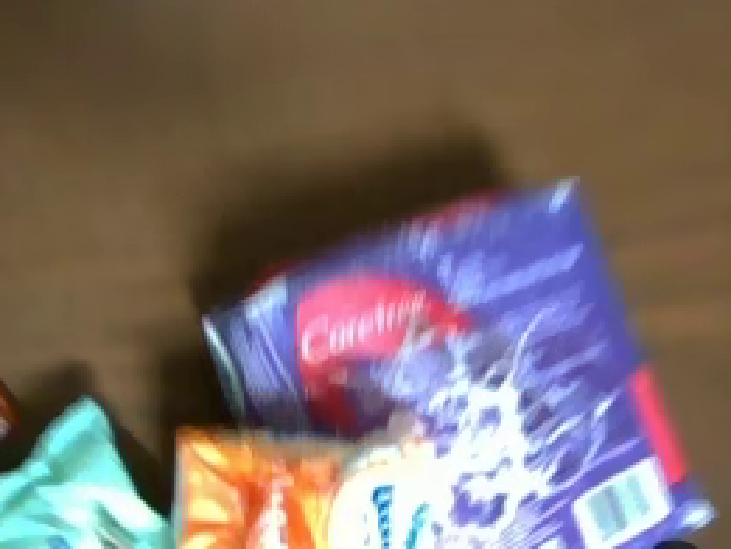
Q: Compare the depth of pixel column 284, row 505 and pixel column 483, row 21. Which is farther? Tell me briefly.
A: Pixel column 483, row 21, I'd say.
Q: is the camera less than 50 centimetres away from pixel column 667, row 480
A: yep
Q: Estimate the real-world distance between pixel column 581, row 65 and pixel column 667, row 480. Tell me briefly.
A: Around 17.0 centimetres, point to point.
